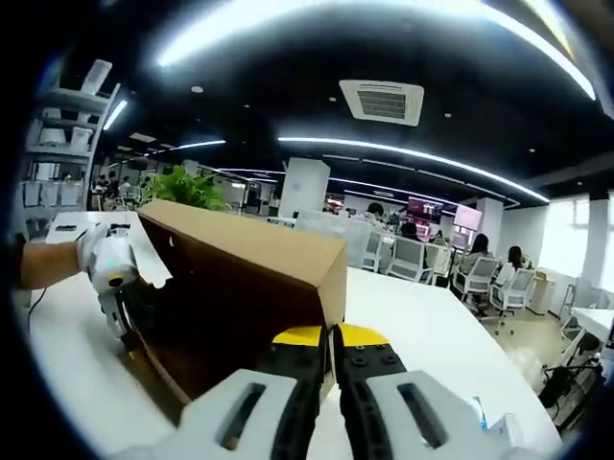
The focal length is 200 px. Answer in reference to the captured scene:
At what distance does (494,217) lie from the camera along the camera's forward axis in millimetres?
3792

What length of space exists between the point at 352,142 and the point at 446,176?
2427 millimetres

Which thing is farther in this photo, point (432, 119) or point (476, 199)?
point (476, 199)

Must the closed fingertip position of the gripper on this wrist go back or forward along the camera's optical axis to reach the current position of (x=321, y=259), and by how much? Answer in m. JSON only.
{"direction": "back", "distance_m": 0.027}

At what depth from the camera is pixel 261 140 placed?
13.111 ft

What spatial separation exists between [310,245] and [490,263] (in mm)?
2880

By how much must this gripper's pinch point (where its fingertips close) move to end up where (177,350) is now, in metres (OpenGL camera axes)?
(-0.229, -0.122, -0.081)

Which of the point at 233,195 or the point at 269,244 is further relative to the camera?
the point at 233,195

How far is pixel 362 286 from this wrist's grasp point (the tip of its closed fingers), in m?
0.65

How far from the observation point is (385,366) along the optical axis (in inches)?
2.52

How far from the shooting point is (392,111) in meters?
2.23

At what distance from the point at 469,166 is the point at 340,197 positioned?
3.13 metres

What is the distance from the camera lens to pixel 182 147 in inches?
168.25

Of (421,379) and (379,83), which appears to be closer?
(421,379)

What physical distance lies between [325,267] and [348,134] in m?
3.67

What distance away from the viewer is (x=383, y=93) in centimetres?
191.1

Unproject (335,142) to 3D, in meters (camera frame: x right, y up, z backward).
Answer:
(0.280, 1.749, -3.605)

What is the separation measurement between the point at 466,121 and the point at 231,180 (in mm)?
5247

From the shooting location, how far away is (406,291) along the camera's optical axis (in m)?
0.74

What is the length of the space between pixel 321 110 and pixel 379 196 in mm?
2713

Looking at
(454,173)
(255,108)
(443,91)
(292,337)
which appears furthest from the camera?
(454,173)

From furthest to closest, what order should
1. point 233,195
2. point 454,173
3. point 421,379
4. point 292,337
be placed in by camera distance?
point 233,195, point 454,173, point 292,337, point 421,379

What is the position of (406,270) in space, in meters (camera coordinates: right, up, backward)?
(1.060, -0.466, -2.320)

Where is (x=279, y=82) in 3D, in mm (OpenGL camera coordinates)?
(-540, 1977, -2072)

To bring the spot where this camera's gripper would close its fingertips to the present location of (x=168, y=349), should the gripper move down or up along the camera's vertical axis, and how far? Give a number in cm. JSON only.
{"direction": "down", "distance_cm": 12.1}

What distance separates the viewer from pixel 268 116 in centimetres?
299.9

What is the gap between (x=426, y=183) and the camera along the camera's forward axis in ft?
14.96
